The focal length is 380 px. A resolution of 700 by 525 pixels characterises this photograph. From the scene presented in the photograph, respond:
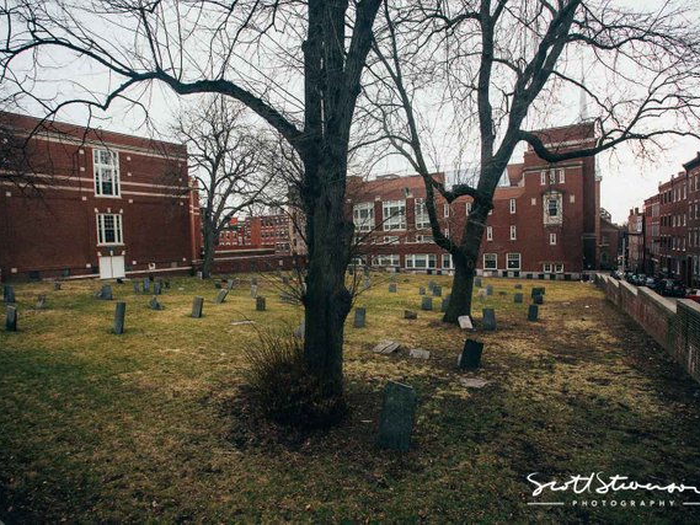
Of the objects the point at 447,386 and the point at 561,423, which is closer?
the point at 561,423

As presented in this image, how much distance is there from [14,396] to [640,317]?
1671cm

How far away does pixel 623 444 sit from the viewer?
492 centimetres

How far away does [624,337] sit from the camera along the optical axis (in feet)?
37.4

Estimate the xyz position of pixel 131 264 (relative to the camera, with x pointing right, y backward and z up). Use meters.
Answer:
(-19.49, -33.59, -0.22)

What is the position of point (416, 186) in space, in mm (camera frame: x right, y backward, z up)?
(8942, -50828, 10256)

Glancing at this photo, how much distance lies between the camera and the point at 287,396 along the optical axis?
5.00 meters

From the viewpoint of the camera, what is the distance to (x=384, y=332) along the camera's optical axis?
39.3 ft

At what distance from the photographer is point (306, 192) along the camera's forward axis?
5327mm

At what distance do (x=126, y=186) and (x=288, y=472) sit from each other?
118ft

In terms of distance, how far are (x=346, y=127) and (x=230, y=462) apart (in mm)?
4579

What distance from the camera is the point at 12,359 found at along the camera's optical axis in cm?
807

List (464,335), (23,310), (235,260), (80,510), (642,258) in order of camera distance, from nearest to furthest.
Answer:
(80,510) < (464,335) < (23,310) < (235,260) < (642,258)

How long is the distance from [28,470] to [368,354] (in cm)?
646

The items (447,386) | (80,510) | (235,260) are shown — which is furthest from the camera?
(235,260)

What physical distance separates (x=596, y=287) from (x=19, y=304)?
1386 inches

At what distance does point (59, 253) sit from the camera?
29.3m

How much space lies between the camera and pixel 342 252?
17.6 ft

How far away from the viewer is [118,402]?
608 cm

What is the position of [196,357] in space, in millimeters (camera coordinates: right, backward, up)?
(-3543, -8697, -2184)

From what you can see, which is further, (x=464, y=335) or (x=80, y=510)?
(x=464, y=335)

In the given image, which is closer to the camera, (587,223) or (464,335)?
(464,335)

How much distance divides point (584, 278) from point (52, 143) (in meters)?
49.1
